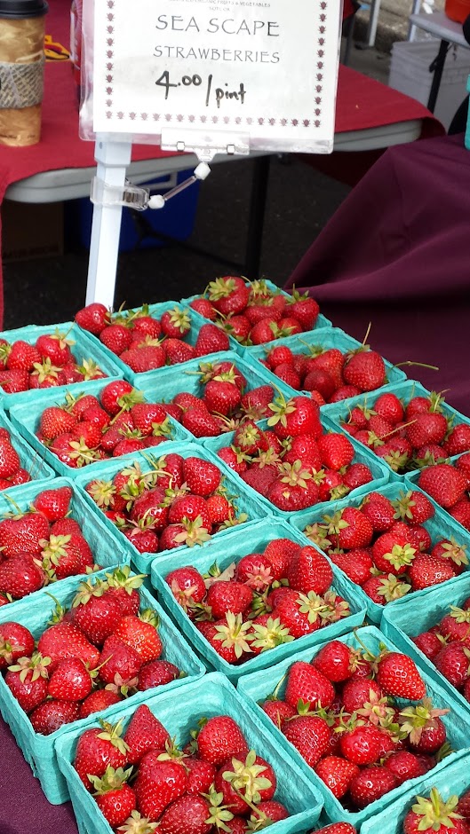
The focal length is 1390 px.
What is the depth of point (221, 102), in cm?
104.3
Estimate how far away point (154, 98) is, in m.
1.030
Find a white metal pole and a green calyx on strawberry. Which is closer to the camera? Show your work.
White metal pole: at (106, 222), depth: about 112.8 cm
Green calyx on strawberry: at (247, 778), depth: about 75.6 cm
Comparison: 75.6 < 112.8
Answer: green calyx on strawberry
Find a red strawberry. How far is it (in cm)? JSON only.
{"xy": [99, 751], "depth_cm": 76.1}
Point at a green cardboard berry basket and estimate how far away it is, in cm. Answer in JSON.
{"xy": [226, 559], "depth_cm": 93.5}
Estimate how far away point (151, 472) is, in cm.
96.5
